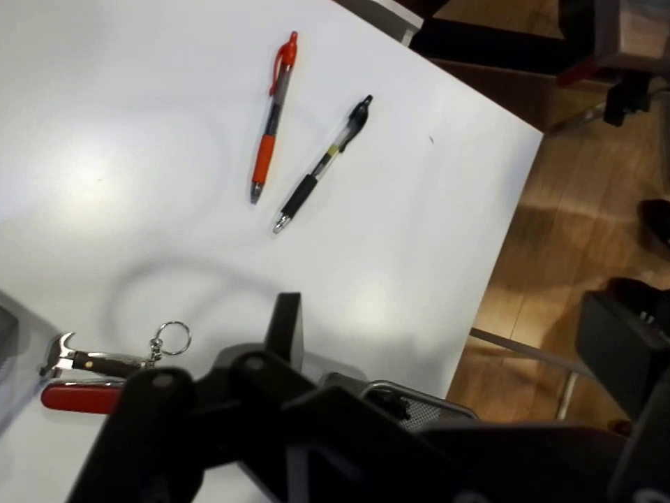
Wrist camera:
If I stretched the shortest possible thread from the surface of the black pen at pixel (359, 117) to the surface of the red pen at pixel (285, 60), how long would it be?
0.021 meters

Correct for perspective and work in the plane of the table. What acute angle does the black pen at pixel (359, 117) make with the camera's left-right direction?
54°

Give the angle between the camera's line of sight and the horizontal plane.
73°

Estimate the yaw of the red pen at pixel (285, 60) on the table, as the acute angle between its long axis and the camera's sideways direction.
77°

